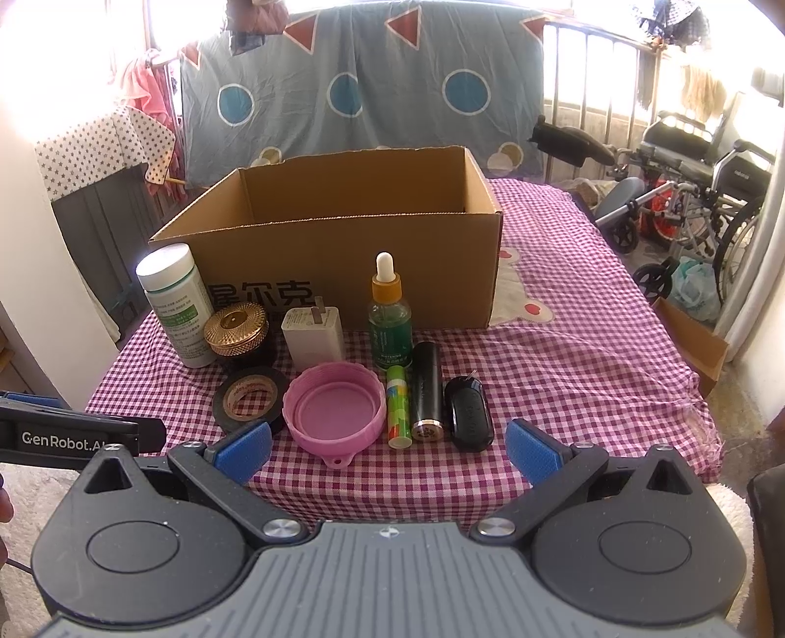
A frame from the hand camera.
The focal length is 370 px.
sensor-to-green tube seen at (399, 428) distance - 23.0 centimetres
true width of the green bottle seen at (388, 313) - 2.9 centimetres
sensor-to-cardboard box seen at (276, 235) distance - 26.3 centimetres
